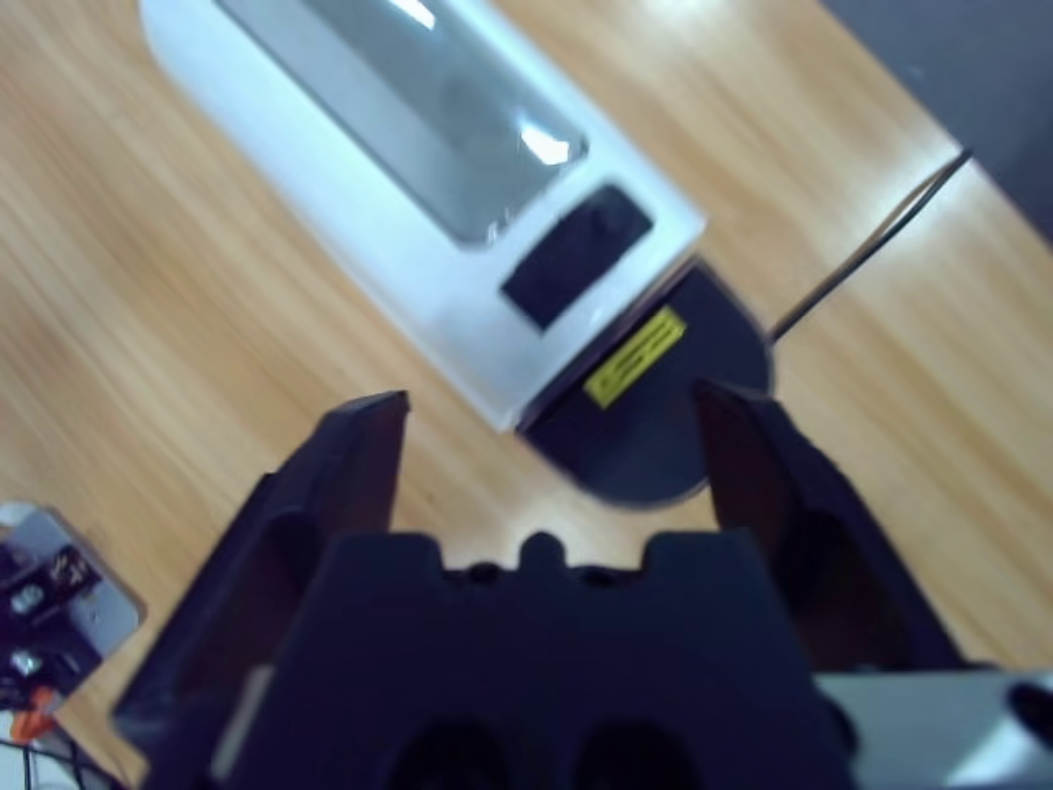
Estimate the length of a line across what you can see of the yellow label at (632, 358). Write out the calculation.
Actual size ≈ 4.9 cm
Edges: (591, 399), (679, 314)
Apparent size = √((679 - 591)² + (399 - 314)²) = 122 px
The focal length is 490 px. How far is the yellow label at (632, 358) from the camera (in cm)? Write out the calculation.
Depth = focal length · actual size / apparent size = 490 · 4.9 / 122 = 19.7 cm
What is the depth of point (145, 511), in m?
0.341
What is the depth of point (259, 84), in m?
0.148
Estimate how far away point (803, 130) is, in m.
0.376
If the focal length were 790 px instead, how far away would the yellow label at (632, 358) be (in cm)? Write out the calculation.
Depth = focal length · actual size / apparent size = 790 · 4.9 / 122 = 31.7 cm
